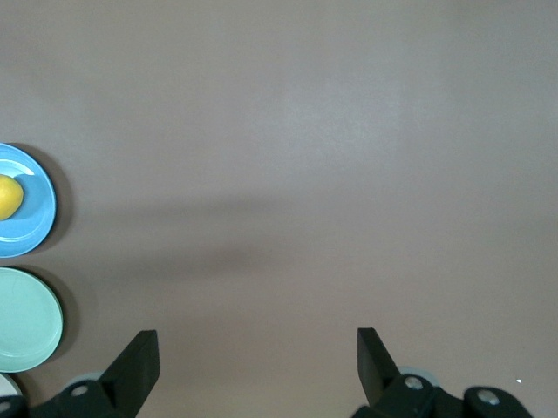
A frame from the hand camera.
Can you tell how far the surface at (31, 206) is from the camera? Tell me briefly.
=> Depth: 22.8 in.
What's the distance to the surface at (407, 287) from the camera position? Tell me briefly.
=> Looks like 24.2 in.
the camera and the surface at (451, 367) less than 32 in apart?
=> Yes.
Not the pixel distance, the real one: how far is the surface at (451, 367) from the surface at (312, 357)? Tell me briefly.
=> Approximately 10.5 in.
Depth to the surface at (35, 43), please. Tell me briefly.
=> 21.8 in or so.
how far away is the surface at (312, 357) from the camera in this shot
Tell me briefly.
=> About 25.0 in.
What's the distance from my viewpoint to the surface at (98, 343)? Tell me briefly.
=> The surface at (98, 343) sits about 24.8 in away.
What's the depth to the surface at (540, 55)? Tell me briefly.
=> Depth: 22.0 in.
